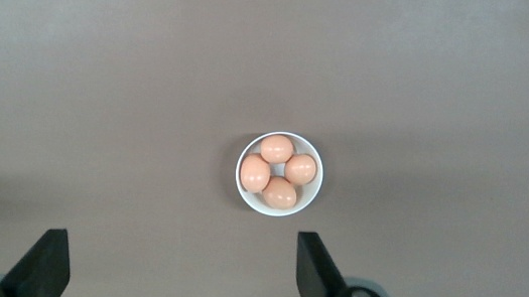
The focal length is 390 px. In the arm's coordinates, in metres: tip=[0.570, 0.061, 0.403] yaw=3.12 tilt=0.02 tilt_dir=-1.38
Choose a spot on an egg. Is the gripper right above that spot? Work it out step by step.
Egg: pixel (255, 169)
Spot straight below the gripper: (203, 112)
Error right in the picture ~ 0.071 m
Error up in the picture ~ -0.072 m
Picture right, in the arm's axes = (cos(yaw), sin(yaw)) = (cos(3.12), sin(3.12)) = (-1.000, 0.022)
Picture up, in the arm's axes = (-sin(yaw), cos(yaw)) = (-0.022, -1.000)
Move = error right * picture right + error up * picture up = 0.071 * (-1.000, 0.022) + (-0.072) * (-0.022, -1.000) = (-0.069, 0.074) m
Target = tip + move = (0.570, 0.061) + (-0.069, 0.074) = (0.501, 0.135) m
Length of the move = sqrt((-0.069)**2 + 0.074**2) = 0.101 m
Lined up (within 0.02 m)? 0.101 >= 0.02, so no
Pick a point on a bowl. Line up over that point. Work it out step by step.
Bowl: pixel (306, 192)
Spot straight below the gripper: (203, 112)
Error right in the picture ~ 0.143 m
Error up in the picture ~ -0.109 m
Picture right, in the arm's axes = (cos(yaw), sin(yaw)) = (cos(3.12), sin(3.12)) = (-1.000, 0.022)
Picture up, in the arm's axes = (-sin(yaw), cos(yaw)) = (-0.022, -1.000)
Move = error right * picture right + error up * picture up = 0.143 * (-1.000, 0.022) + (-0.109) * (-0.022, -1.000) = (-0.141, 0.112) m
Target = tip + move = (0.570, 0.061) + (-0.141, 0.112) = (0.429, 0.173) m
Length of the move = sqrt((-0.141)**2 + 0.112**2) = 0.180 m
Already lined up (within 0.02 m)? 0.180 >= 0.02, so no
